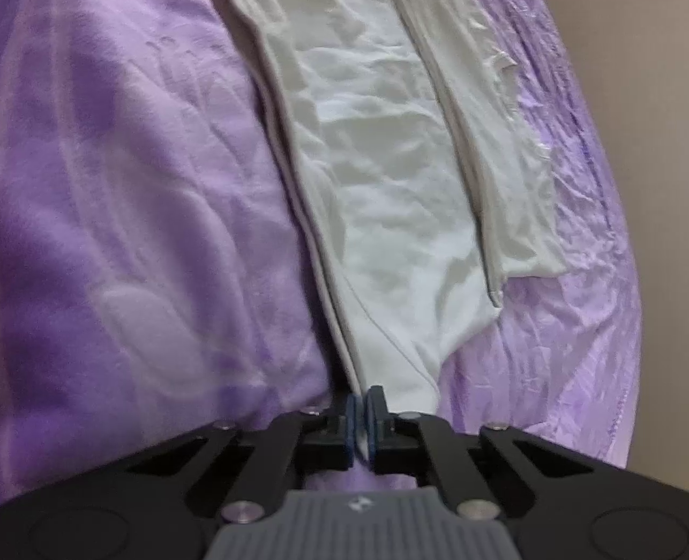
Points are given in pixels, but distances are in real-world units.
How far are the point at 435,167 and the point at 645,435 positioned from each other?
249.2 cm

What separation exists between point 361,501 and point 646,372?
95.37 inches

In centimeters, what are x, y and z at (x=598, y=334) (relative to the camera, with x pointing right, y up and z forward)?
(48.5, -9.9, 64.2)

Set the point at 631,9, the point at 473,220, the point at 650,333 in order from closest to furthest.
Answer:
the point at 473,220 < the point at 631,9 < the point at 650,333

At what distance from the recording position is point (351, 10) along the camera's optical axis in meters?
0.24

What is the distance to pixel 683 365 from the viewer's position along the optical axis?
155.6 cm

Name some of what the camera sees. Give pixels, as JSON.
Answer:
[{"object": "white garment", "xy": [393, 171]}, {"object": "purple bedspread", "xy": [98, 181]}]

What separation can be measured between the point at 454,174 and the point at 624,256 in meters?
0.99

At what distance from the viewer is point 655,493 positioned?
0.150 ft

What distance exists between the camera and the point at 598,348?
62.6cm

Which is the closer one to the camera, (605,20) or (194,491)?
(194,491)

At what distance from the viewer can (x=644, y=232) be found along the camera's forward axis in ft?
5.24

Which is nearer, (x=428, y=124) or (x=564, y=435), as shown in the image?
(x=428, y=124)

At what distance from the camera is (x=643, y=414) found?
1.75 meters

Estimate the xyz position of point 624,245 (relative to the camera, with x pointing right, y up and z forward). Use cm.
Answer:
(85.9, 11.8, 100.0)

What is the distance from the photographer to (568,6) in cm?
145.1

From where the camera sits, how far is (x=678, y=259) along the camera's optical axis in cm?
150.2

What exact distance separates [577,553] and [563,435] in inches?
20.90
